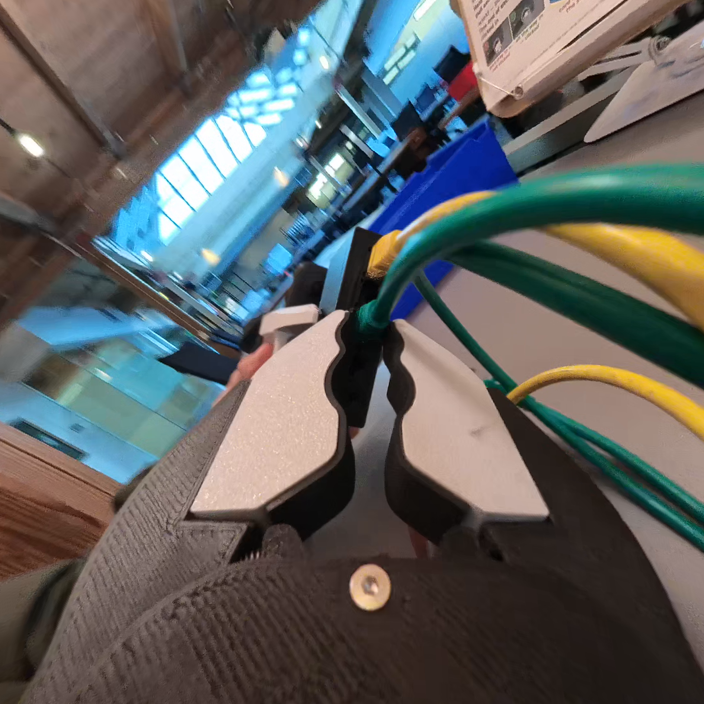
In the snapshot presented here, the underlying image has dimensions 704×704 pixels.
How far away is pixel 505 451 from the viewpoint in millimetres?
74

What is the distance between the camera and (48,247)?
14.684 ft

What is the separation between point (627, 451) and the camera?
149mm

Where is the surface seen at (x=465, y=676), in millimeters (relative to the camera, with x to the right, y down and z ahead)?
(14, 39, 42)

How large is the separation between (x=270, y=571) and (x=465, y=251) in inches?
2.59

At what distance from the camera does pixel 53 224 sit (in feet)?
14.46

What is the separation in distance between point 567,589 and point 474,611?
1.6 centimetres

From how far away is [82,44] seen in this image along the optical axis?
3315mm

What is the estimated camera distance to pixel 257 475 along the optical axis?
72 millimetres

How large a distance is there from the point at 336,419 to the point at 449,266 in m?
0.43

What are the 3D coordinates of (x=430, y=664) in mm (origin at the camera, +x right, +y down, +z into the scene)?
(10, 38, 43)

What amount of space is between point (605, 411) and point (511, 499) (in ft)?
0.50

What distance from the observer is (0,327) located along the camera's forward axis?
4415mm

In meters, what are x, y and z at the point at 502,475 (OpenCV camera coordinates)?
(0.031, 0.025, 0.069)

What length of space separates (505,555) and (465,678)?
20mm

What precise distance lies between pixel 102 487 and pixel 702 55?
46.48 inches

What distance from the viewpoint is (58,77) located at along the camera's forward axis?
3020 millimetres

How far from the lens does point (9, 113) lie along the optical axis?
324.2cm
